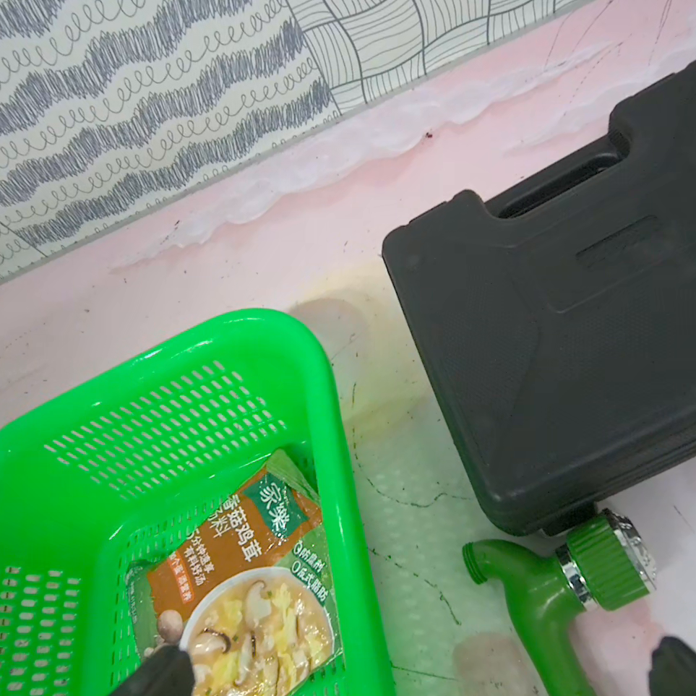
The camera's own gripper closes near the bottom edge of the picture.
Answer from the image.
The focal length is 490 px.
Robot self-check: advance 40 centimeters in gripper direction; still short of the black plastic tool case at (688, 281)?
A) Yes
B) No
B
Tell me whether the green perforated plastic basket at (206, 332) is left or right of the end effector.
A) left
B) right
A
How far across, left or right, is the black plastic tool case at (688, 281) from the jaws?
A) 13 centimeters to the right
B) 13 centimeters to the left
A
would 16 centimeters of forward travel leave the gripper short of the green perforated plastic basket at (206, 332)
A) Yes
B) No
A
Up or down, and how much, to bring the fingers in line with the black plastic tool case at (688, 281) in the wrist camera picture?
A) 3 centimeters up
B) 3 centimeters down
A
